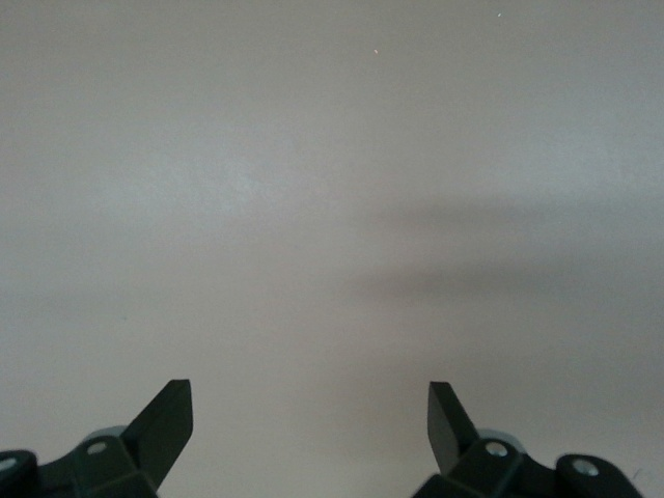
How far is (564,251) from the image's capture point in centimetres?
51.5

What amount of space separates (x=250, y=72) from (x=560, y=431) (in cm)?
63.5

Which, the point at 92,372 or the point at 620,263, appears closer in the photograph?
the point at 620,263

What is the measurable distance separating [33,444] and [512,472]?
79.4cm

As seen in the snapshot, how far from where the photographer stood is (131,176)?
52.8 cm

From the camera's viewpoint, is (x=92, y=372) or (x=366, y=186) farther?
(x=92, y=372)

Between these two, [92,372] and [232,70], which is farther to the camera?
[92,372]

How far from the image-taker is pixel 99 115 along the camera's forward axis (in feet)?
1.70

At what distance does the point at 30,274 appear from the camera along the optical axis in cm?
55.6

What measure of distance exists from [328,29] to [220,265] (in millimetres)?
329

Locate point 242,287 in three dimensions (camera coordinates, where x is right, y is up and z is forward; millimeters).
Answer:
(-125, -45, 545)

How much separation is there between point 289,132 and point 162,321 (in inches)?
12.27

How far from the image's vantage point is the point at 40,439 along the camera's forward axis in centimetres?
60.5

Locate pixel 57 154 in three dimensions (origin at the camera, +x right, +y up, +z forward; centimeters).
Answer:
(-36.7, 13.3, 52.9)

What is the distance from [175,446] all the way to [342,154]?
0.43 meters

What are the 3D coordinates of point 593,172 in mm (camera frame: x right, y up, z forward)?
(322, 102, 497)

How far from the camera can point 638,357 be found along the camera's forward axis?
53.6 cm

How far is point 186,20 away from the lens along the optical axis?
1.632 feet

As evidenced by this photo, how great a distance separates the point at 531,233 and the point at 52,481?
0.53m

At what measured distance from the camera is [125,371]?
572mm

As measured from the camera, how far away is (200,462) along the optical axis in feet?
1.94
